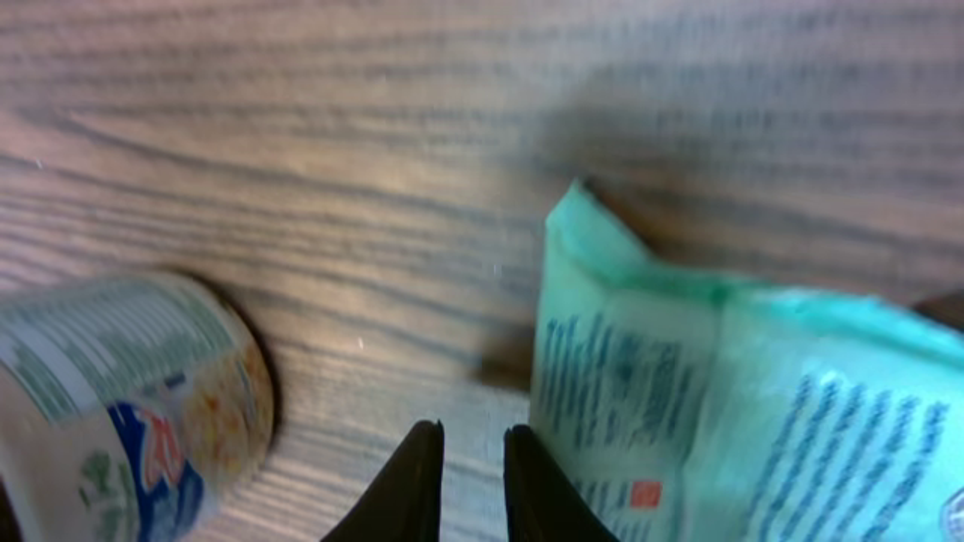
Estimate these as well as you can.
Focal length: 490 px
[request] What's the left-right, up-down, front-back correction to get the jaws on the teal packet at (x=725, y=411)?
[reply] 4.8 cm to the right, 0.7 cm up, 0.3 cm forward.
